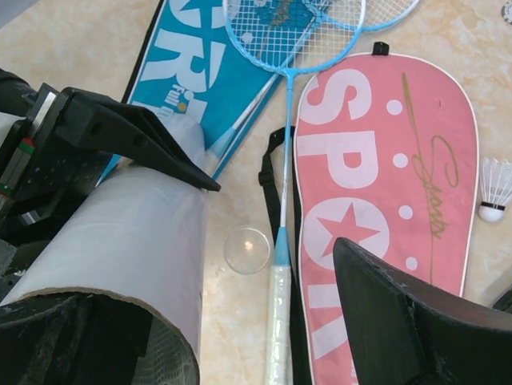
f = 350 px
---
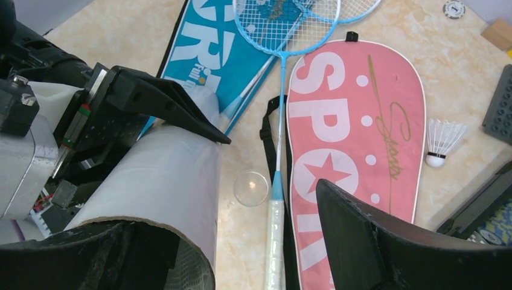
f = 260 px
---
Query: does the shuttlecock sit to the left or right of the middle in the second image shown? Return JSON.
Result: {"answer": "right"}
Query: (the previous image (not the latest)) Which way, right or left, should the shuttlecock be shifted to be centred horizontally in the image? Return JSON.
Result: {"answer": "left"}
